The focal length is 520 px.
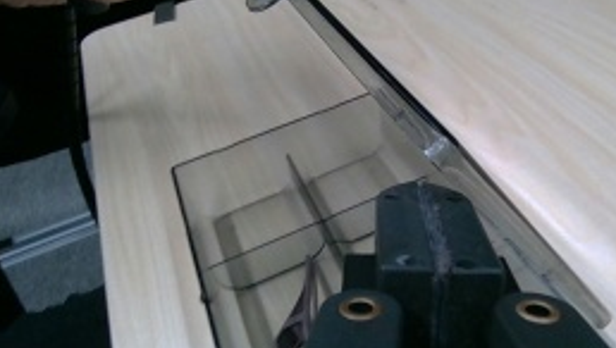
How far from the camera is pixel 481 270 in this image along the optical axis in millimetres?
72

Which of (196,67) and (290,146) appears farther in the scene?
(196,67)

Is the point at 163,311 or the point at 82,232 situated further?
the point at 82,232

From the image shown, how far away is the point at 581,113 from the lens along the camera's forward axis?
0.314m

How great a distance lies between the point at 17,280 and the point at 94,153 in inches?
39.41

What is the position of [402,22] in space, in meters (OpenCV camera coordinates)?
(0.082, -0.131, 0.444)

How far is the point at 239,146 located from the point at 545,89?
20.9 cm

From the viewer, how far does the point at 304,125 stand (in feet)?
0.965

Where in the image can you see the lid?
[364,67]

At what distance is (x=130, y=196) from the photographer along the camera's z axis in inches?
13.69

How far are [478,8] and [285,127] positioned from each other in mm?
245

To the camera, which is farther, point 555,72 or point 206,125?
point 206,125

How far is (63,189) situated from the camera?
1.425m

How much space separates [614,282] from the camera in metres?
0.226

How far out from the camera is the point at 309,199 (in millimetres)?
308

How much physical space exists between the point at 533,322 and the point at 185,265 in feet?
0.823

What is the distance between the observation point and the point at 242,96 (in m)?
0.410

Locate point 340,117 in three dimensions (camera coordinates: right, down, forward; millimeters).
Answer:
(19, -32, 299)
